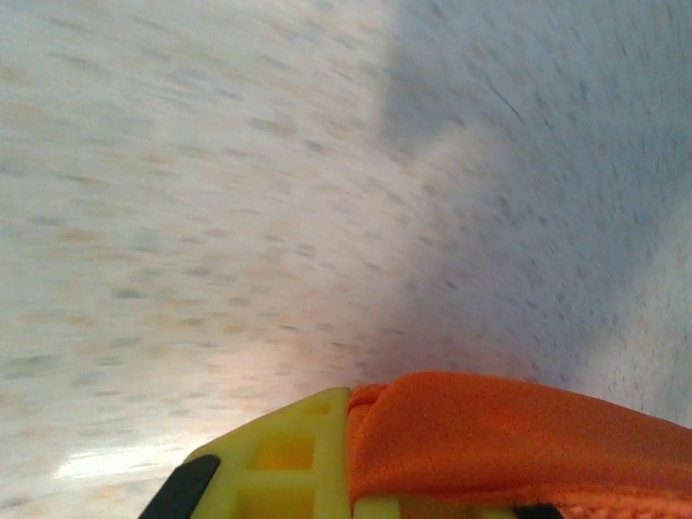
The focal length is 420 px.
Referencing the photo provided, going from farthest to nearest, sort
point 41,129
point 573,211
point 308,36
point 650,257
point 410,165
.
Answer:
point 650,257, point 573,211, point 410,165, point 308,36, point 41,129

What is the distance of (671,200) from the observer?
216 millimetres

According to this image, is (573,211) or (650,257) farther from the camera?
(650,257)

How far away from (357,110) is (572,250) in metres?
0.120

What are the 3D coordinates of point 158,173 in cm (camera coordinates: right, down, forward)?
(-4.0, -1.8, 9.0)

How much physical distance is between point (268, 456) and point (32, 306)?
0.185 feet

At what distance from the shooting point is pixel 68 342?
3.45 inches

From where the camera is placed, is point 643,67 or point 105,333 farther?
point 643,67

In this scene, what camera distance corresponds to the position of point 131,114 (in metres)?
0.085

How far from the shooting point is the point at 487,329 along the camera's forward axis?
15.8 centimetres

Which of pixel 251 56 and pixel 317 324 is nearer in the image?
pixel 251 56

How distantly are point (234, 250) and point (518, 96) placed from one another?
109 millimetres

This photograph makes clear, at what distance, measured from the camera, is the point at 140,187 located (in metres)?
0.089

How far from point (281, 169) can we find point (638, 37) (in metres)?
0.167

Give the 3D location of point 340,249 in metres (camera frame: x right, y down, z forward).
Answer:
(-0.002, -0.003, 0.118)

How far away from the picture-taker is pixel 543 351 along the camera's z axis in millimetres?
182

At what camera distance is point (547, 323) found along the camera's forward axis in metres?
0.179

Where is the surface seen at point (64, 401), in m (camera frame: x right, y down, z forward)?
(-0.060, 0.031, 0.089)

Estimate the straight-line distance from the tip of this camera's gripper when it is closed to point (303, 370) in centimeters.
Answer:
3.0

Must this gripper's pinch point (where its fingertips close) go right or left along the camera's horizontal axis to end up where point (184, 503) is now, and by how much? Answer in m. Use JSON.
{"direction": "left", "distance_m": 0.022}

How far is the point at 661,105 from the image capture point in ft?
0.630

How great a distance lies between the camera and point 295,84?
0.102 m

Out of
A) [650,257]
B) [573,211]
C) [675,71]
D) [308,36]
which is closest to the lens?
[308,36]

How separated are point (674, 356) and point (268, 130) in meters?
0.288

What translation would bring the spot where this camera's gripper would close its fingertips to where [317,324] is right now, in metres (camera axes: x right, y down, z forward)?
(-0.009, -0.016, 0.026)

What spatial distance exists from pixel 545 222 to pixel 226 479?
0.489 feet

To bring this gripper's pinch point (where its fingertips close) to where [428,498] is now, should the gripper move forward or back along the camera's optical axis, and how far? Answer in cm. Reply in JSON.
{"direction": "back", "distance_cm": 3.5}
